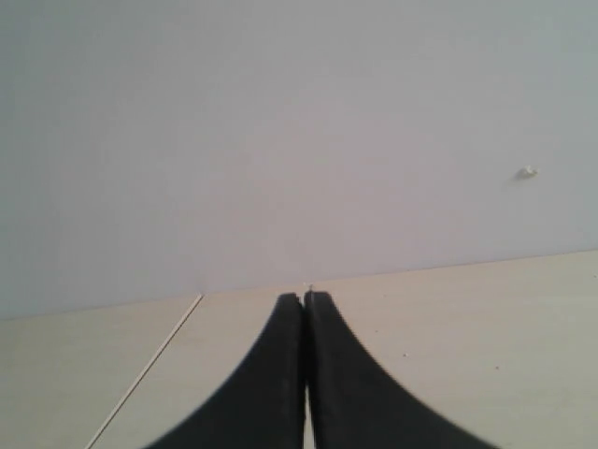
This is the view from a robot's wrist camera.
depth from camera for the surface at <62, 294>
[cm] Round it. around 81 centimeters
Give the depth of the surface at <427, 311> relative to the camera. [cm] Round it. around 59 centimeters
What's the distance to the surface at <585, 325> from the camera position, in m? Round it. around 0.50 meters
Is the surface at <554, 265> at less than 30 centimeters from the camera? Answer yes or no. no
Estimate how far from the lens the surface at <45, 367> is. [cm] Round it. around 67 centimeters
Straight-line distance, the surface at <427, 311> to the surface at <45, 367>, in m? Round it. around 0.54 meters
